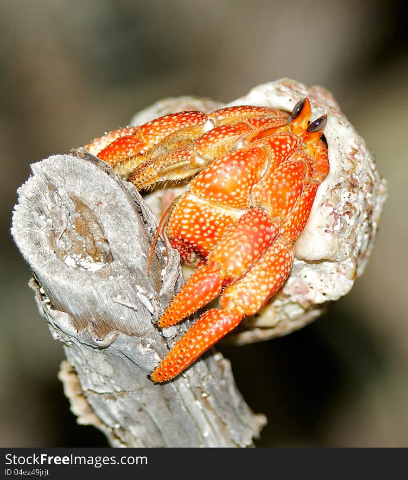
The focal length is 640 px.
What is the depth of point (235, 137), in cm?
12.6
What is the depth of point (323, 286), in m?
0.134
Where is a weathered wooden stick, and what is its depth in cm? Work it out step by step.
Pixel: (117, 312)
Opposite edges: (41, 161), (189, 444)
Span in the image = sqrt((189 - 41)^2 + (444 - 161)^2) = 319 px
Physical span ≈ 5.5 cm
Distance = focal length * physical span / span in the image = 640 * 5.5 / 319 = 11.0 cm
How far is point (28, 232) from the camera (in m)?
0.103
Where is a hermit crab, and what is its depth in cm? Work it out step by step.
Pixel: (253, 209)
Opposite edges: (239, 101), (270, 336)
Span in the image = sqrt((270 - 239)^2 + (336 - 101)^2) = 237 px
Physical span ≈ 4.7 cm
Distance = focal length * physical span / span in the image = 640 * 4.7 / 237 = 12.7 cm
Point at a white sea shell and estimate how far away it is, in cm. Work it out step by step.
Pixel: (328, 217)
Opposite edges: (292, 80), (323, 309)
Span in the image = sqrt((323 - 292)^2 + (309 - 80)^2) = 231 px
Physical span ≈ 4.9 cm
Distance = focal length * physical span / span in the image = 640 * 4.9 / 231 = 13.6 cm
